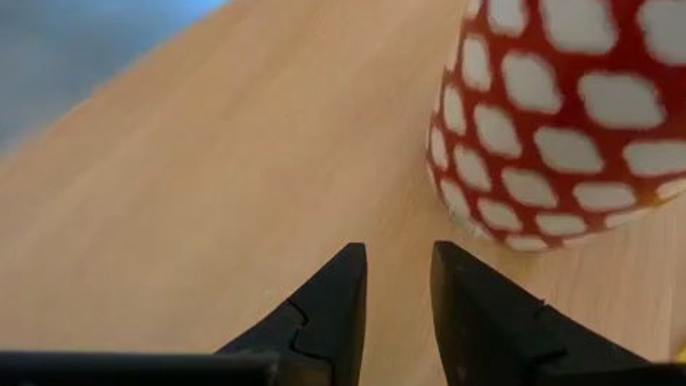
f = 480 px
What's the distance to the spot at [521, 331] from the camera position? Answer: ~0.064 m
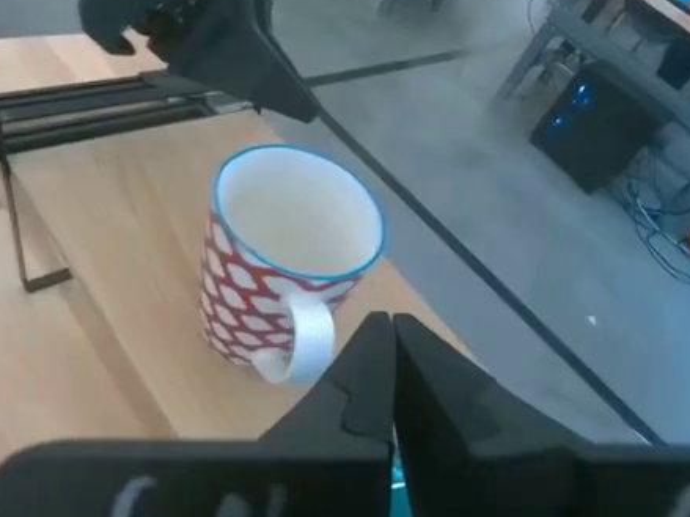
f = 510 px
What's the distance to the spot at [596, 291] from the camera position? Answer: ~2.057 m
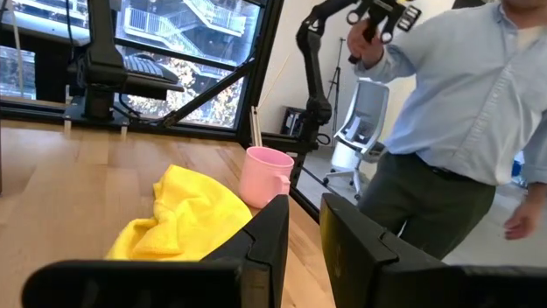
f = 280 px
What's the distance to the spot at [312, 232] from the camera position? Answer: ~0.476 m
